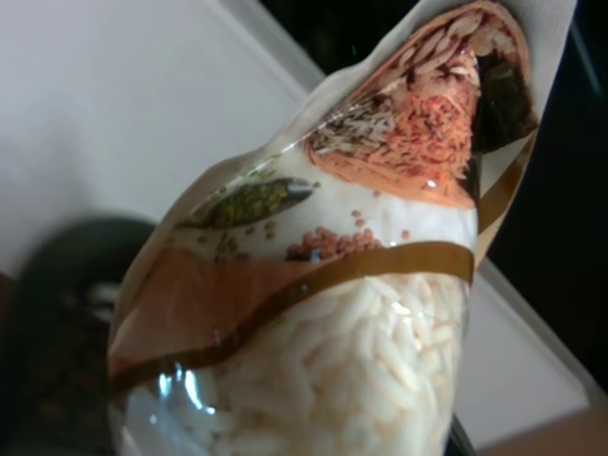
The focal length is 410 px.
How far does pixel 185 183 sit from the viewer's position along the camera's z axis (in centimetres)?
38.2

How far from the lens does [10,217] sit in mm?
384

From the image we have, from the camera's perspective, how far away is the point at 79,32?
29.1 centimetres

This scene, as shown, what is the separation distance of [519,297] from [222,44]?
0.564 meters

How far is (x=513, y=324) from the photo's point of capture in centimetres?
63.4

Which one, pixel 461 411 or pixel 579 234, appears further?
pixel 461 411

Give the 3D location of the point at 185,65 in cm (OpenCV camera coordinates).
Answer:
(-9.2, -12.7, 31.6)

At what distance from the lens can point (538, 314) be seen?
0.716 metres

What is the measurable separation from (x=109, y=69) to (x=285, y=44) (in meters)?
0.142

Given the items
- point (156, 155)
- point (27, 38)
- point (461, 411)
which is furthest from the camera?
point (461, 411)

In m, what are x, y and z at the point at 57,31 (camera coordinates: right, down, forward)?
(-0.179, -0.143, 0.289)

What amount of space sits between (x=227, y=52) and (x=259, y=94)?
4.1cm

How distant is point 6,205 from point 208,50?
0.246m

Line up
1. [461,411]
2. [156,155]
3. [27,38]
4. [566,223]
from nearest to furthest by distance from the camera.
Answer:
1. [27,38]
2. [156,155]
3. [566,223]
4. [461,411]

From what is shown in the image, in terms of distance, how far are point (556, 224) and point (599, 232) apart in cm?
8.0

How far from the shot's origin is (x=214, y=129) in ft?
1.155

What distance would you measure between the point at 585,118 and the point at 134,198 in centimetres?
52.1

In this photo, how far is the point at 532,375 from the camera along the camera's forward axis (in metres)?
0.738

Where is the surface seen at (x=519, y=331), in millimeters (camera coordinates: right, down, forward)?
(334, 160, 646)

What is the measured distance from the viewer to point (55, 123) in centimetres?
33.1

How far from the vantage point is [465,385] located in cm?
72.2

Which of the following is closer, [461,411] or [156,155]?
[156,155]

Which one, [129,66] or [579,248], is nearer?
[129,66]
